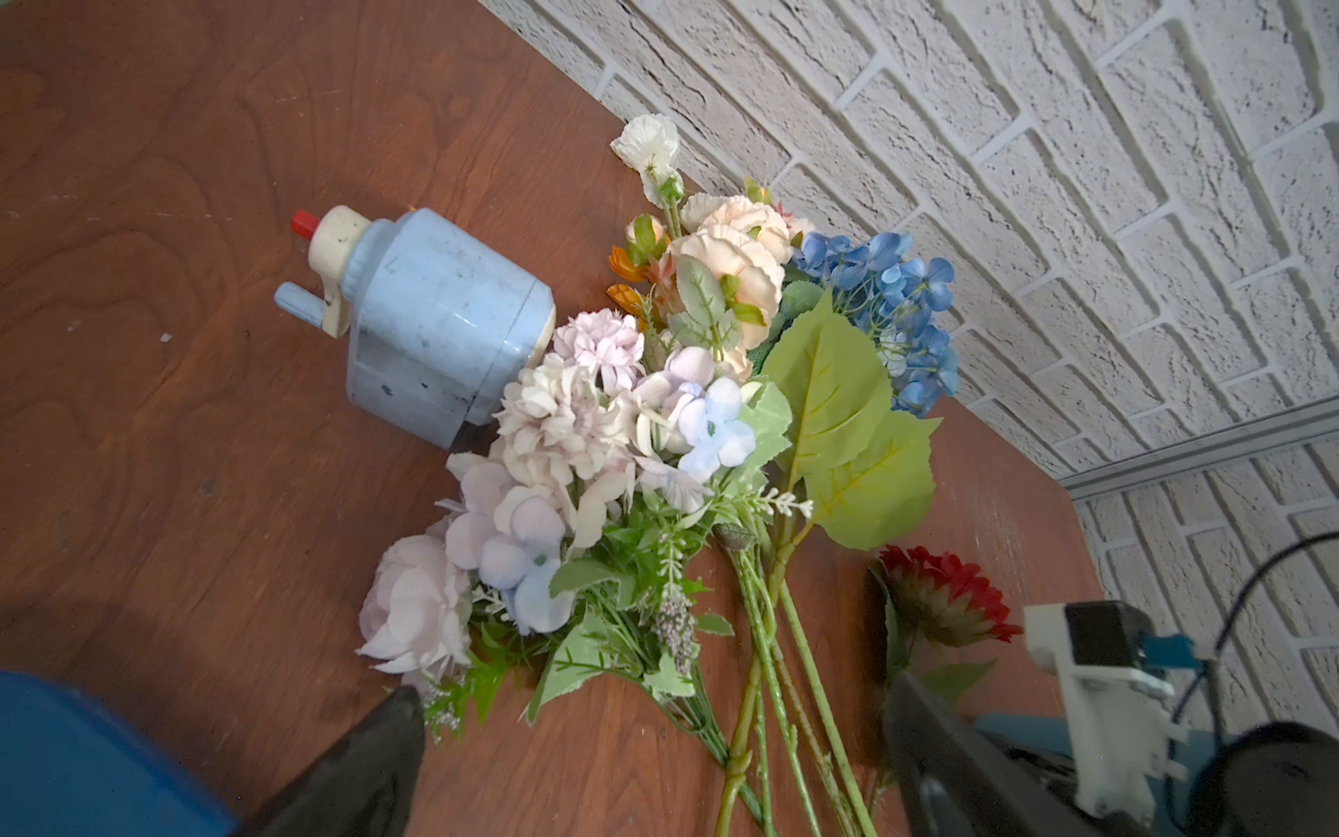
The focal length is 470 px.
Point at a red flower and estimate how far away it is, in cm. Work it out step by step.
Position in the image: (946, 600)
Edge pixels: (939, 642), (958, 558)
Span in pixels = √((958 - 939)² + (642 - 558)²) = 86 px
Real span ≈ 6.1 cm
Distance from the camera = focal length · real span / span in pixels = 470 · 6.1 / 86 = 33.3 cm
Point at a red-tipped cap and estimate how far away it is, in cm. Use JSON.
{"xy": [309, 228], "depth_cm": 16.8}
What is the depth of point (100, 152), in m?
0.20
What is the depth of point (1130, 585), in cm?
69.5
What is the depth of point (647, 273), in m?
0.30
